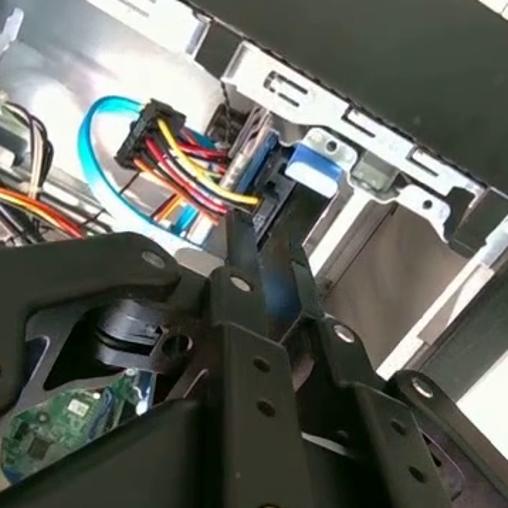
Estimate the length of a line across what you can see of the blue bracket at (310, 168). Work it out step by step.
True size: about 1.8 cm
Opposite edges: (289, 158), (340, 184)
Apparent size = sqrt((340 - 289)^2 + (184 - 158)^2) = 57 px
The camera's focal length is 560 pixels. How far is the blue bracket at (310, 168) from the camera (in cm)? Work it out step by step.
Distance = focal length * true size / apparent size = 560 * 1.8 / 57 = 17.7 cm
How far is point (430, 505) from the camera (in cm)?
7.8
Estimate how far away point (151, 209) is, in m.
0.35
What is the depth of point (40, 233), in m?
0.29
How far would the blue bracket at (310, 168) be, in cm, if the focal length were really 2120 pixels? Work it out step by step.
Distance = focal length * true size / apparent size = 2120 * 1.8 / 57 = 66.9 cm
